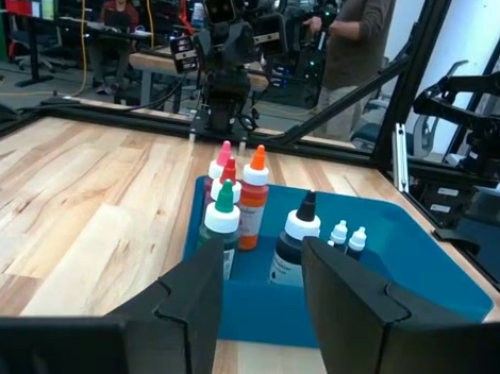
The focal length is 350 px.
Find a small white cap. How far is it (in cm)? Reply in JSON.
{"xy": [221, 222], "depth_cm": 27.3}
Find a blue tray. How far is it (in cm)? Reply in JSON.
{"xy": [266, 318], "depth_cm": 27.2}
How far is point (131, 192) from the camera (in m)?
0.492
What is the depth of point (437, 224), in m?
0.570
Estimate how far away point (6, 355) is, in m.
0.035
